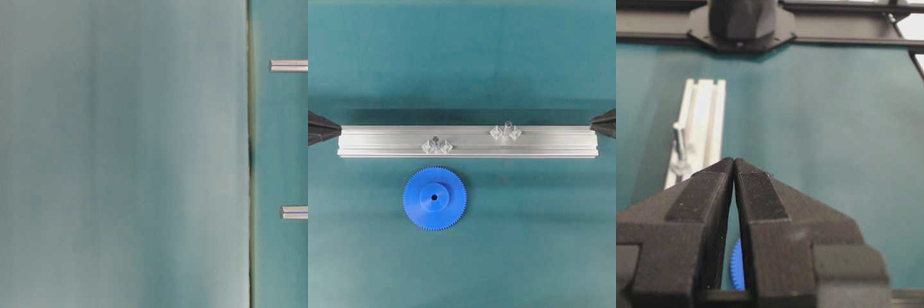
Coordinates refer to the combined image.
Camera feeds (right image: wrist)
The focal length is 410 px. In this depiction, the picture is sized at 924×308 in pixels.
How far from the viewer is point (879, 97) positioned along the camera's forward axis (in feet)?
2.001

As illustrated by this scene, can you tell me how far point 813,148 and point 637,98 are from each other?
252 millimetres

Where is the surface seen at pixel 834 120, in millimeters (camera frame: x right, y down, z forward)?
(87, -45, 557)

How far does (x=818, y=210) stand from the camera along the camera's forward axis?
0.104 m

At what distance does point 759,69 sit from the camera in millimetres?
645

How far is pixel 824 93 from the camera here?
0.603 metres

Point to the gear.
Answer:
[736, 265]

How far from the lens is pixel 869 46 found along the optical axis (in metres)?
0.710

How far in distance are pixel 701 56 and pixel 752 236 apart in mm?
607

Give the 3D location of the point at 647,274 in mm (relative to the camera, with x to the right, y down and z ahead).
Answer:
(-23, 23, 76)

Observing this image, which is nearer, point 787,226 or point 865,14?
point 787,226

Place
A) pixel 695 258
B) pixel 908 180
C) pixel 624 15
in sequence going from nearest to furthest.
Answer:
pixel 695 258, pixel 908 180, pixel 624 15

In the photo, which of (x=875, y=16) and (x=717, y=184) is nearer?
(x=717, y=184)

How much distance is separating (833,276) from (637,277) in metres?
0.036

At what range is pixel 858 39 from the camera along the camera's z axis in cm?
71.1

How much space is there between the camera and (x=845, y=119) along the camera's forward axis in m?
0.560

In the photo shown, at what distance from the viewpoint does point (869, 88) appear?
625 mm

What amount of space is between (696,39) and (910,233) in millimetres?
440
